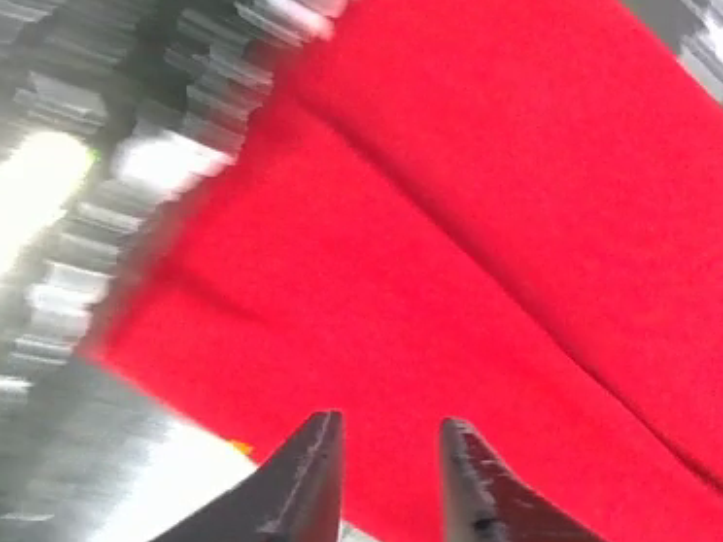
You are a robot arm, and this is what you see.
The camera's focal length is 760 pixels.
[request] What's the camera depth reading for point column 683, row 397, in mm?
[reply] 333 millimeters
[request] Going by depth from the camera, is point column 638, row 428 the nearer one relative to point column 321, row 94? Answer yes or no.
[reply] no
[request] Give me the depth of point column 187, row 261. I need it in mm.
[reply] 277 millimeters
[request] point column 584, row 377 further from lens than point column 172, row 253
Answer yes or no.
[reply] yes
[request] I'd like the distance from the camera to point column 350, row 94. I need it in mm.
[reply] 281 millimeters
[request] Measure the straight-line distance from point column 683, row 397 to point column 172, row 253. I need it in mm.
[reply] 230 millimeters
